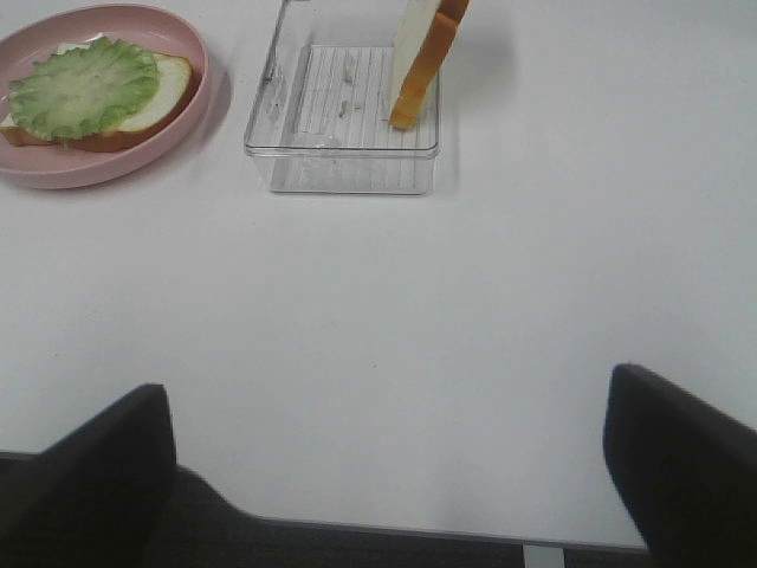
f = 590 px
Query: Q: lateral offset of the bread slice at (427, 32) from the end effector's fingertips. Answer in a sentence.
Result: To be in line with the bread slice at (427, 32), the fingertips should slide 3.8 centimetres right.
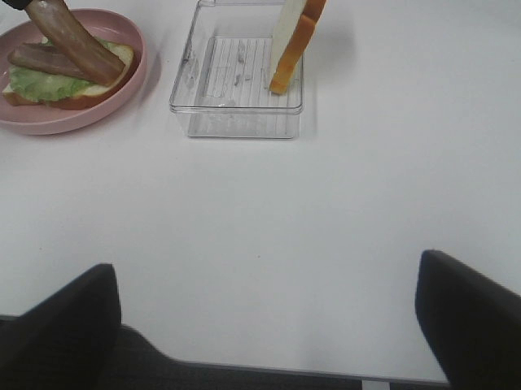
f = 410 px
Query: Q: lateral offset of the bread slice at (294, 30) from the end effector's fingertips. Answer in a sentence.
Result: To be in line with the bread slice at (294, 30), the fingertips should slide 3.9 centimetres right.
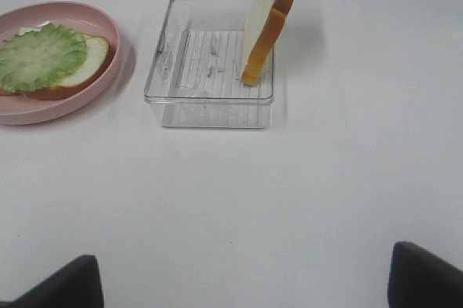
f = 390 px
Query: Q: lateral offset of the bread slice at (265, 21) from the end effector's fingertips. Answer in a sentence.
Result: To be in line with the bread slice at (265, 21), the fingertips should slide 3.3 centimetres right.
